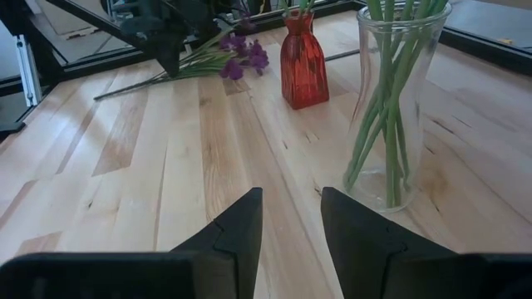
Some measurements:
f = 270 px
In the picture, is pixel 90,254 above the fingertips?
No.
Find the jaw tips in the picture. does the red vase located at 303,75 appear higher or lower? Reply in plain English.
In the picture, the red vase located at 303,75 appears higher than the jaw tips.
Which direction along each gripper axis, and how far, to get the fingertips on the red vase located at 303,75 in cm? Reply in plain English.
The gripper-frame move from the fingertips to the red vase located at 303,75 is 3.5 cm right, 2.5 cm up and 25.3 cm forward.
